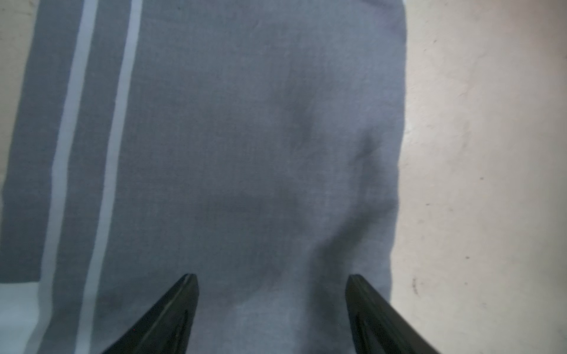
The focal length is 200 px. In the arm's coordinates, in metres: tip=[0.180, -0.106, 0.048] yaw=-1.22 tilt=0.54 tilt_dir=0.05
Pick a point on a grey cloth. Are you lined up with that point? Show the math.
Grey cloth: at (257, 152)
Spot straight below the gripper: (268, 261)
Gap right in the picture ≈ -0.008 m
Gap up in the picture ≈ 0.063 m
Picture right, in the arm's axes = (cos(yaw), sin(yaw)) = (cos(-1.22), sin(-1.22)) = (0.344, -0.939)
Picture up, in the arm's axes = (-sin(yaw), cos(yaw)) = (0.939, 0.344)
Move = gap right × picture right + gap up × picture up = -0.008 × (0.344, -0.939) + 0.063 × (0.939, 0.344) = (0.056, 0.029) m
New position = tip + move = (0.180, -0.106) + (0.056, 0.029) = (0.236, -0.077) m
Length of the move = √(0.056² + 0.029²) = 0.063 m
Lined up (within 0.02 m)? 0.063 ≥ 0.02, so no
